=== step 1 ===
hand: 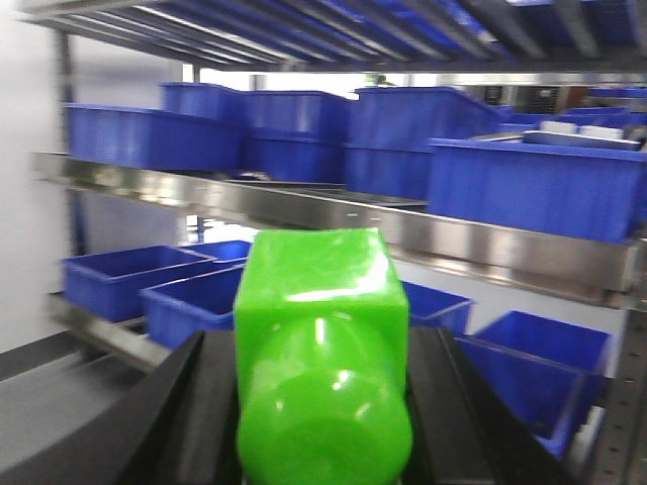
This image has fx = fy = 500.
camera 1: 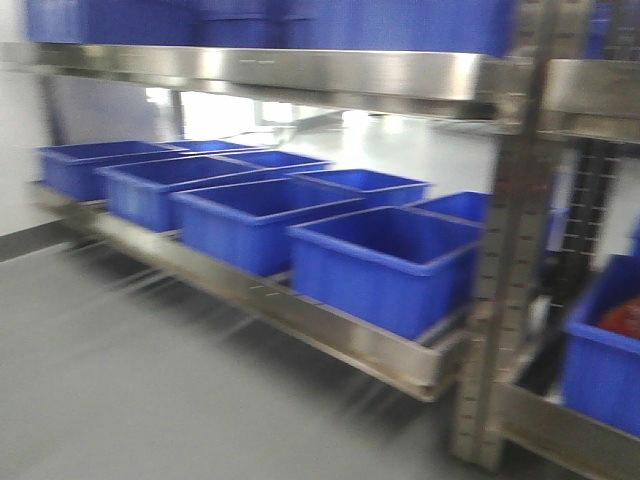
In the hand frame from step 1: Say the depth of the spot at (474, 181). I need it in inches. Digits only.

39.5

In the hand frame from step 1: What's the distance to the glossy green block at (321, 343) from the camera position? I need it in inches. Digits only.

3.5

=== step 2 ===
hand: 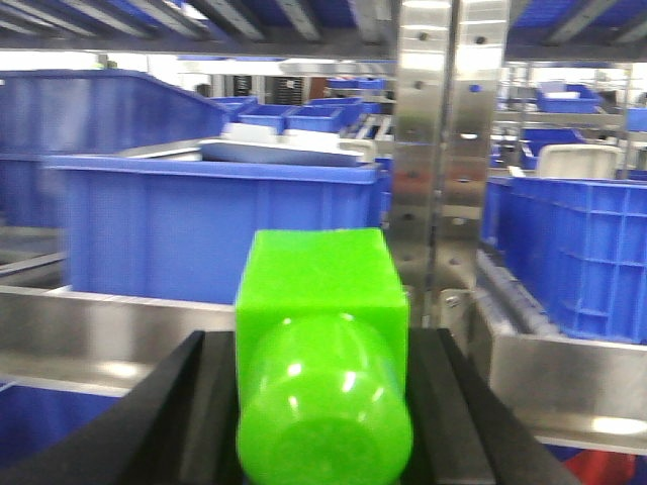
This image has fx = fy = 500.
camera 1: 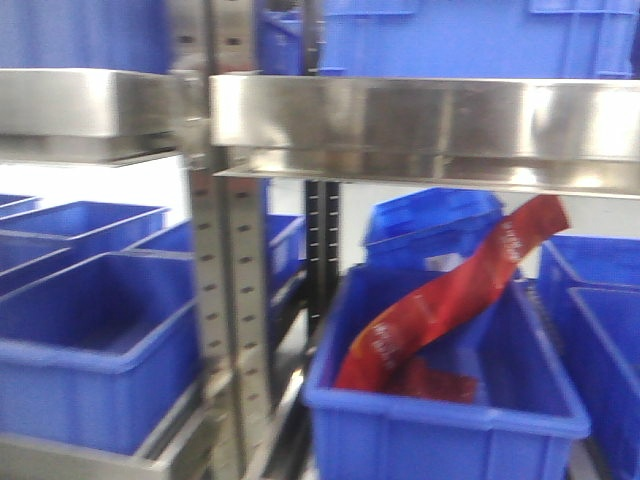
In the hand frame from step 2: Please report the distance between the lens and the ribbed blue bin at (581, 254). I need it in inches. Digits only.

20.2

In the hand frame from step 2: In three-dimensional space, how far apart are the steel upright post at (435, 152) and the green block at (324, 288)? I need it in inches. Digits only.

19.6

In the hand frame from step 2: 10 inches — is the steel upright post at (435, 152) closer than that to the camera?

no

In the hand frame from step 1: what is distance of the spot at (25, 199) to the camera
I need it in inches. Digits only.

85.9

